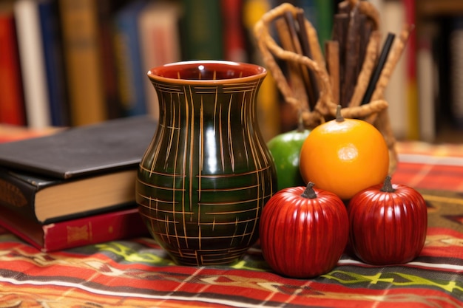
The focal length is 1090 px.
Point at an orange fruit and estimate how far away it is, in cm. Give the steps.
Pixel: (344, 156)
Edge pixels: (299, 159), (388, 154)
Size in the image = √((388 − 299)² + (159 − 154)²) = 89 px
True size ≈ 8.0 cm
Depth = focal length × true size ÷ size in the image = 1090 × 8.0 ÷ 89 = 98.0 cm
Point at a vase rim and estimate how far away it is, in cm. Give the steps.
Pixel: (208, 69)
Edge pixels: (147, 73), (265, 72)
Size in the image = √((265 − 147)² + (73 − 72)²) = 118 px
True size ≈ 11.0 cm
Depth = focal length × true size ÷ size in the image = 1090 × 11.0 ÷ 118 = 101.6 cm
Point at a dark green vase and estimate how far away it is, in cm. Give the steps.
Pixel: (205, 162)
Edge pixels: (201, 264), (210, 61)
Size in the image = √((210 − 201)² + (264 − 61)²) = 203 px
True size ≈ 17.9 cm
Depth = focal length × true size ÷ size in the image = 1090 × 17.9 ÷ 203 = 96.1 cm
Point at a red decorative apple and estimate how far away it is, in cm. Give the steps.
Pixel: (303, 231)
Edge pixels: (284, 275), (321, 190)
Size in the image = √((321 − 284)² + (275 − 190)²) = 93 px
True size ≈ 8.0 cm
Depth = focal length × true size ÷ size in the image = 1090 × 8.0 ÷ 93 = 93.8 cm
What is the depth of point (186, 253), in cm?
98.3
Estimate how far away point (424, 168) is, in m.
1.283
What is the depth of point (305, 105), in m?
1.111
